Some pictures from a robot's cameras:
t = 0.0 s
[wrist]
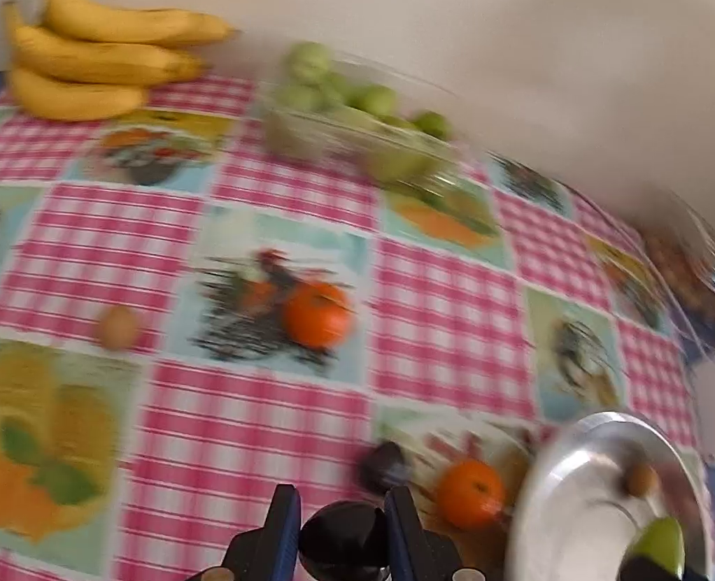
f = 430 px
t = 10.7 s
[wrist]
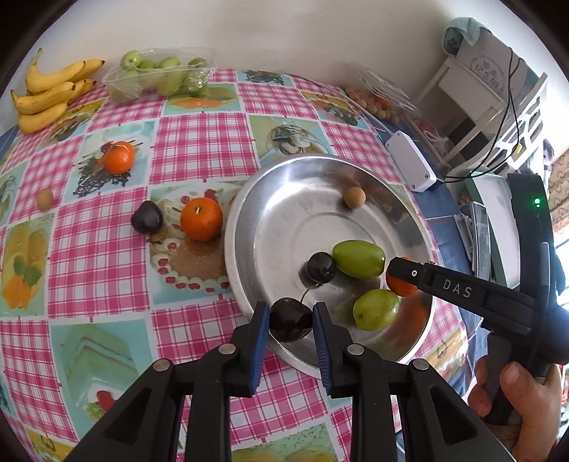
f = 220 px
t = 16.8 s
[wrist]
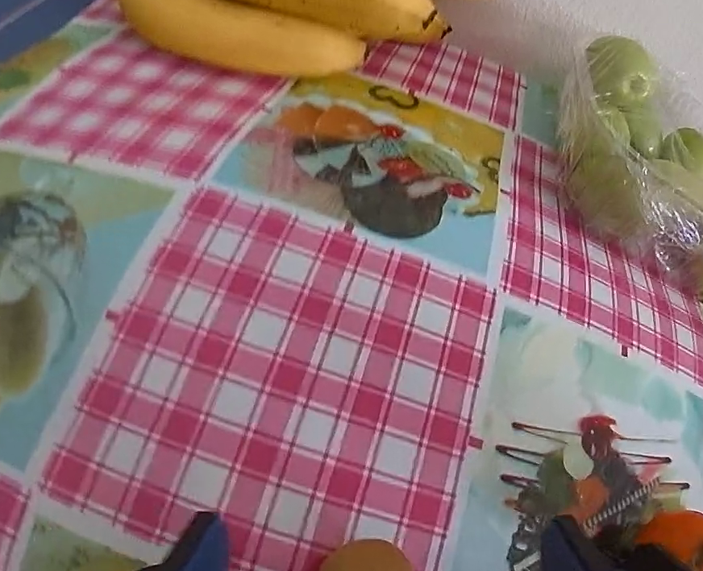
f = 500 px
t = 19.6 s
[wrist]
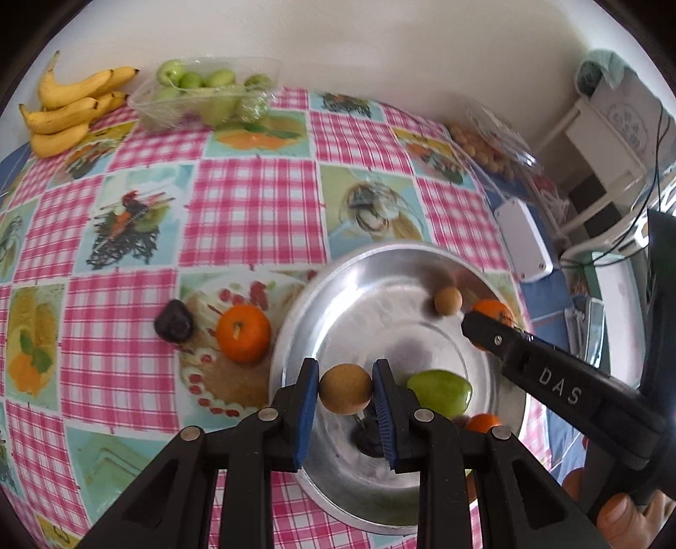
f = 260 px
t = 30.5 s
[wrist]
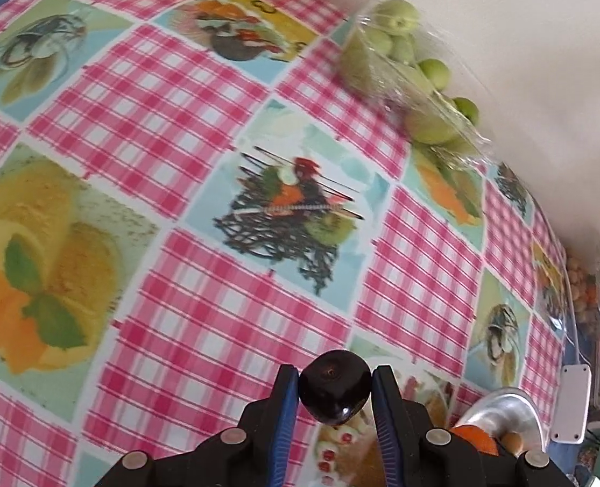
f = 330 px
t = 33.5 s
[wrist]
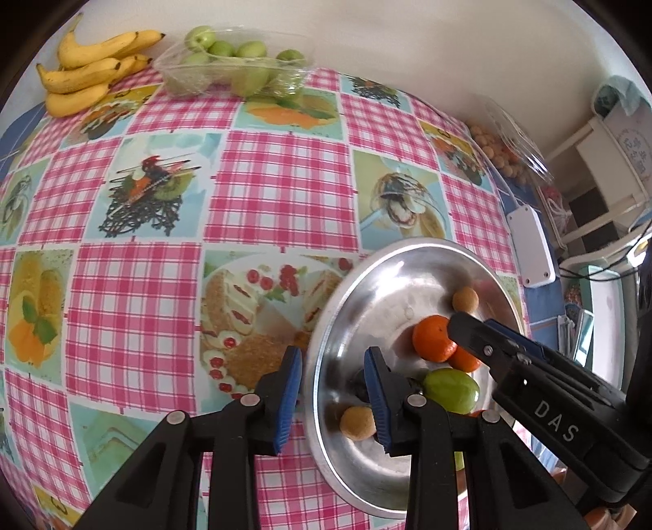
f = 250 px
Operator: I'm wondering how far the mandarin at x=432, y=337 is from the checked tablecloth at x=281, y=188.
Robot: 16.9 centimetres
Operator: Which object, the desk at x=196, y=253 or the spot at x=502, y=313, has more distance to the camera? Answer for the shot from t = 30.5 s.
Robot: the spot at x=502, y=313
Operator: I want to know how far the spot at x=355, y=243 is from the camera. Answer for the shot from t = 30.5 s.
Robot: 22.5 centimetres
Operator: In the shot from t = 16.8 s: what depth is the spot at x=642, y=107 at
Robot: 23.3 centimetres
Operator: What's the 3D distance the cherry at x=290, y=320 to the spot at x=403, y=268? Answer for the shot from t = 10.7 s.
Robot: 11.8 centimetres
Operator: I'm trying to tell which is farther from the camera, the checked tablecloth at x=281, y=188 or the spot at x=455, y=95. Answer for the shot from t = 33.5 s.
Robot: the spot at x=455, y=95
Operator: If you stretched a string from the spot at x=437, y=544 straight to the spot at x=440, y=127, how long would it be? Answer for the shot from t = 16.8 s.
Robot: 19.8 centimetres
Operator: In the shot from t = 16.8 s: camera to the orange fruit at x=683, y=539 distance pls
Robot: 11.7 centimetres
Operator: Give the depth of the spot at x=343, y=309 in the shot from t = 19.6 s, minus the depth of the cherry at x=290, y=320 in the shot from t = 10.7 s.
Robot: 8.1 centimetres
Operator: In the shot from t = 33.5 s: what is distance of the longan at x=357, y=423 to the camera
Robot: 14.7 centimetres
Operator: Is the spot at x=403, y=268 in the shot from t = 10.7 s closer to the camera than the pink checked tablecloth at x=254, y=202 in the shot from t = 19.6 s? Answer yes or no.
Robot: yes
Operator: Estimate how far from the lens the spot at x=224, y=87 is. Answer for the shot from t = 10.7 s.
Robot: 29.1 centimetres
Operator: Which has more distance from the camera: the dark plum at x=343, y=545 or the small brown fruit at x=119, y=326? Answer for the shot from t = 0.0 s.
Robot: the small brown fruit
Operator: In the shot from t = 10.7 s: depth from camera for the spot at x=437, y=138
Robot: 45.9 centimetres
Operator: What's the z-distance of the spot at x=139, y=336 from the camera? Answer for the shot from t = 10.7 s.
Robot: 13.4 centimetres
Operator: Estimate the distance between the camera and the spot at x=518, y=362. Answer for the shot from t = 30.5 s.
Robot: 28.6 centimetres
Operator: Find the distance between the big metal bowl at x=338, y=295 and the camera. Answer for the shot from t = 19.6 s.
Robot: 18.9 centimetres
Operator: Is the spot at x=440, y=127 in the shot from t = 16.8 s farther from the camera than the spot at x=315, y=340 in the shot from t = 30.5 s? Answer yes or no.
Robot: yes
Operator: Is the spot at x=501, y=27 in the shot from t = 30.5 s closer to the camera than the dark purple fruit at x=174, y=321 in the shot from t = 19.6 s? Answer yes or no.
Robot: no
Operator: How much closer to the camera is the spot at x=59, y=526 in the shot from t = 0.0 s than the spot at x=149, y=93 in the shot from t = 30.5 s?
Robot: 4.1 centimetres
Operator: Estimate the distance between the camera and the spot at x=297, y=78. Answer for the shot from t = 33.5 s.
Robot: 19.2 centimetres
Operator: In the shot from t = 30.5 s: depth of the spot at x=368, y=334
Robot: 20.7 centimetres
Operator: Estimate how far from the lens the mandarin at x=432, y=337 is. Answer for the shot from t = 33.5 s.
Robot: 17.3 centimetres
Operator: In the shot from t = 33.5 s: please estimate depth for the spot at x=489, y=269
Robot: 20.6 centimetres
